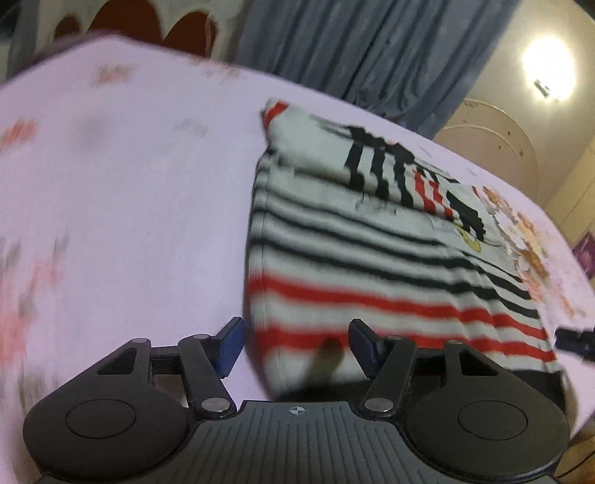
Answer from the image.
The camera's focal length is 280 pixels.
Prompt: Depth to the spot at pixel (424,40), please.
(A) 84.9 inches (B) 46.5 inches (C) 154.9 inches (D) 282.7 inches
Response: B

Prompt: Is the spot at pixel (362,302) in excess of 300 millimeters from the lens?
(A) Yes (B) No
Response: B

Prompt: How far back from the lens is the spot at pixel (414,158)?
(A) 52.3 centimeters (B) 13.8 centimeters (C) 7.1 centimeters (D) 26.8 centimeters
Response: A

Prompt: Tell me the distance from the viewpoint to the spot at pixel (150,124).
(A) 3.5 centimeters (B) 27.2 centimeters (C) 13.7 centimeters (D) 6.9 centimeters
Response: B

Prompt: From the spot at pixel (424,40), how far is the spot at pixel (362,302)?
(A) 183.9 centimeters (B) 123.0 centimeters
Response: A

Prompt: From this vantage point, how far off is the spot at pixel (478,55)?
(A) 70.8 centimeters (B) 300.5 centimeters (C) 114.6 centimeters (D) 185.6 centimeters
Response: C

